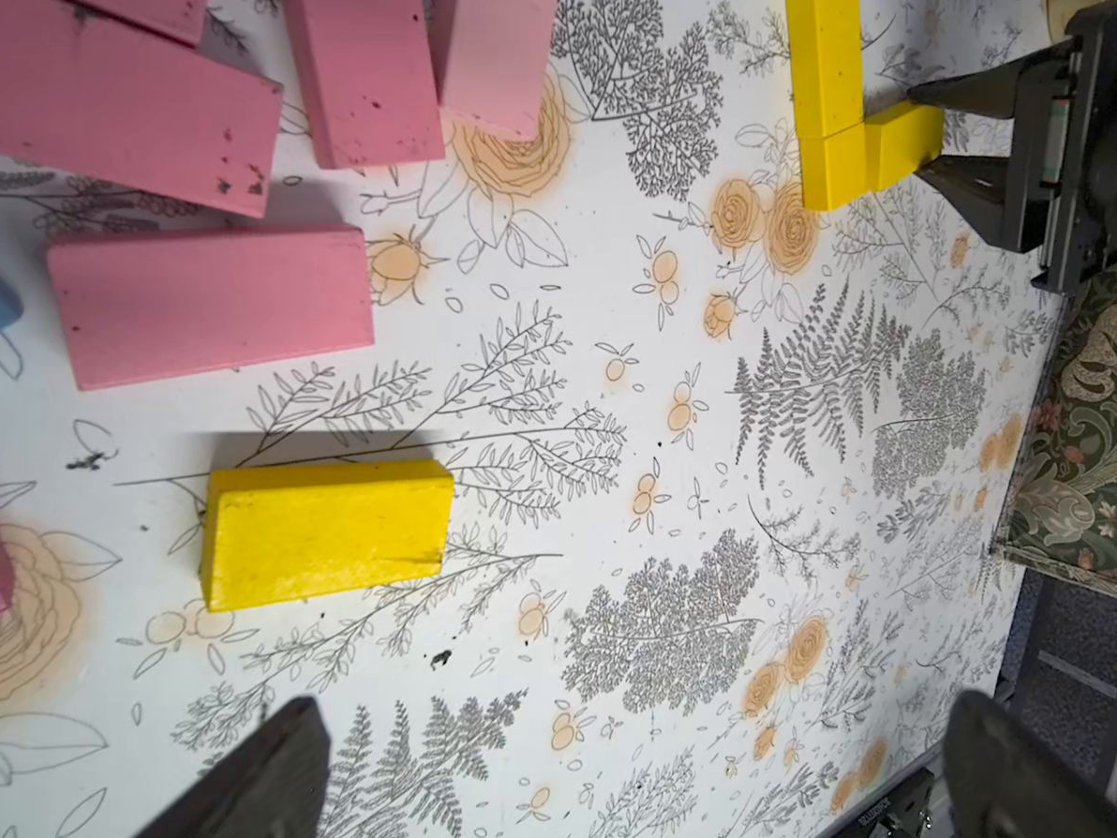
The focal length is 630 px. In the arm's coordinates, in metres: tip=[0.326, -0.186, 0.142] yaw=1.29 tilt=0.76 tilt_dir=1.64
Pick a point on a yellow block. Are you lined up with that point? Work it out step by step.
Yellow block: at (309, 529)
Where the gripper would land if it went straight down: (368, 489)
Error right in the image ≈ -0.016 m
Error up in the image ≈ -0.007 m
Image right, in the arm's axes = (cos(yaw), sin(yaw)) = (cos(1.29), sin(1.29)) = (0.277, 0.961)
Image up, in the arm's axes = (-sin(yaw), cos(yaw)) = (-0.961, 0.277)
Move = error right × image right + error up × image up = -0.016 × (0.277, 0.961) + (-0.007) × (-0.961, 0.277) = (0.002, -0.017) m
New position = tip + move = (0.326, -0.186) + (0.002, -0.017) = (0.328, -0.203) m
Distance to move = √(0.002² + (-0.017)²) = 0.017 m
Lined up (within 0.02 m)? 0.017 < 0.02, so yes
